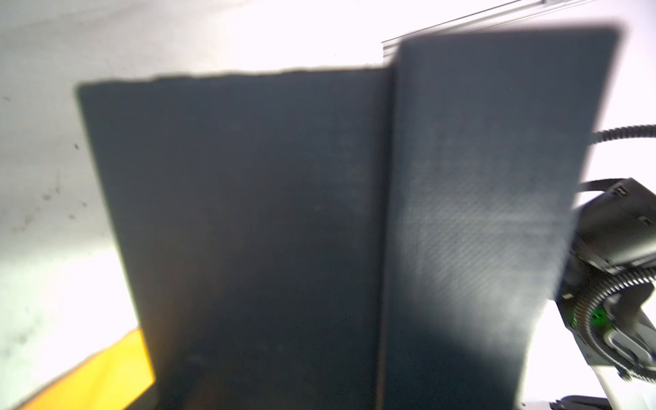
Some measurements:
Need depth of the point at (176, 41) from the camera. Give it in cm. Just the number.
15.9
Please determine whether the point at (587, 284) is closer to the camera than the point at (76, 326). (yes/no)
No
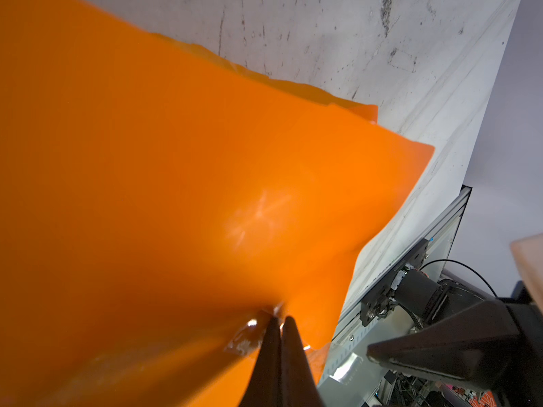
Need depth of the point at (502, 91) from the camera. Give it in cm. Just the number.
39.4
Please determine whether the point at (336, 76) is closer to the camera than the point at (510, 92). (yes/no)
Yes
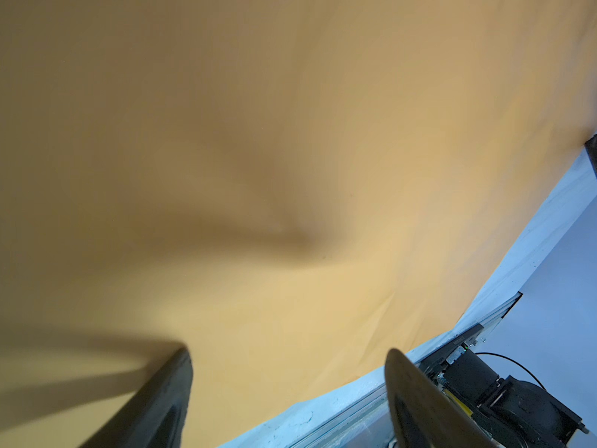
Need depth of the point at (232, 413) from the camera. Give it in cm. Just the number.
13.3
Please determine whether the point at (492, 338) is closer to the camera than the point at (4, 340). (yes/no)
No
